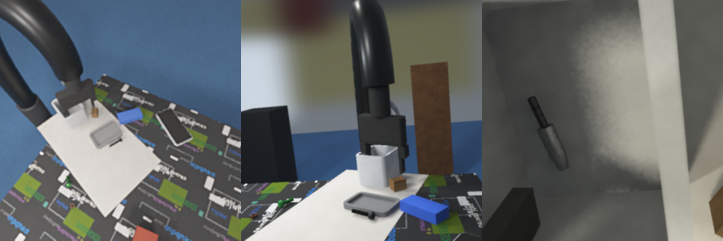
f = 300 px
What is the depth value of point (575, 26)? About 12.4 cm.
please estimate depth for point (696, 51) About 11.9 cm.
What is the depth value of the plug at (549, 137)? About 13.5 cm.
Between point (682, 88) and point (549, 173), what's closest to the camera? Point (682, 88).
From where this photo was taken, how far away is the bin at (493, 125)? About 13.2 cm.
